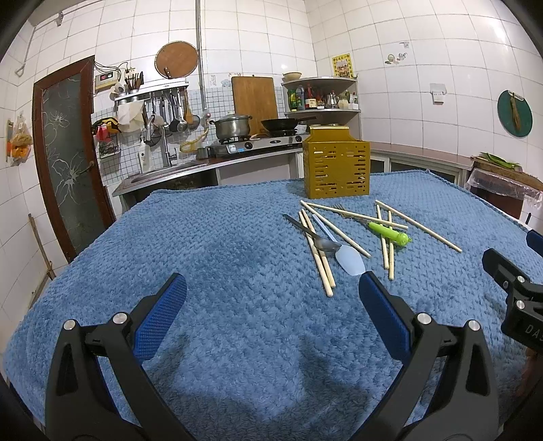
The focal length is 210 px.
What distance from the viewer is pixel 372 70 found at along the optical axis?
1435mm

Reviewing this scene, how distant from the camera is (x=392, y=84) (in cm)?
133.5

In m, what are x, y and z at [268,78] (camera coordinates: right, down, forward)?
(-0.029, -1.313, 1.689)

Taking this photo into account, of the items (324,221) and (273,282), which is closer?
(273,282)

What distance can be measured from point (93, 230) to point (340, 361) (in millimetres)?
1848

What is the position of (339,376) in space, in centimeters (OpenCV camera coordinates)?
(5.2, 12.2, 11.8)

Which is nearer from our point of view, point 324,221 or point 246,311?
point 246,311

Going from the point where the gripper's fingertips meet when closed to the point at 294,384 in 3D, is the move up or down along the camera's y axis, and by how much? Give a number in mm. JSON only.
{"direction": "down", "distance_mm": 91}

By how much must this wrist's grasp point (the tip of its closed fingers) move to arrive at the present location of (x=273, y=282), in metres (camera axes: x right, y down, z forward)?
(0.002, 0.042, 0.105)

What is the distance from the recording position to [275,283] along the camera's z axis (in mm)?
234

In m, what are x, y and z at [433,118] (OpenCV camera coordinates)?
(1.295, -0.785, 1.162)

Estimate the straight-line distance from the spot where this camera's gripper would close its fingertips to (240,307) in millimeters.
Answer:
99

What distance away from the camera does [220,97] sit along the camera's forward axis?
1541 mm

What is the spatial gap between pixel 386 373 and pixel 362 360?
0.025 m

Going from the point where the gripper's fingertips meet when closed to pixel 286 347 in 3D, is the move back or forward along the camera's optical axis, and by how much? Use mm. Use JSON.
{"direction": "forward", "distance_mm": 22}

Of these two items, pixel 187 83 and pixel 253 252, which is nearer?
pixel 253 252

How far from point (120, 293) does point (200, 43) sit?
75.42 inches

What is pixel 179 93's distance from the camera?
1291mm

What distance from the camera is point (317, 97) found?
5.902 feet

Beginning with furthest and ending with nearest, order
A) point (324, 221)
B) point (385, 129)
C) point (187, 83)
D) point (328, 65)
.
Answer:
point (328, 65)
point (385, 129)
point (187, 83)
point (324, 221)

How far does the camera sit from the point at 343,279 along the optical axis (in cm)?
22.5

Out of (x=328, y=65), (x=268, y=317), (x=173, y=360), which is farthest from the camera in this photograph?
(x=328, y=65)

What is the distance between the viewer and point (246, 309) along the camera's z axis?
19.9 cm

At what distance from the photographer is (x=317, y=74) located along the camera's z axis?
1979 millimetres

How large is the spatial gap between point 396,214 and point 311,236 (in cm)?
19.0

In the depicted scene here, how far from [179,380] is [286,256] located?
20.2 cm

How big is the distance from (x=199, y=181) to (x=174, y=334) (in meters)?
1.149
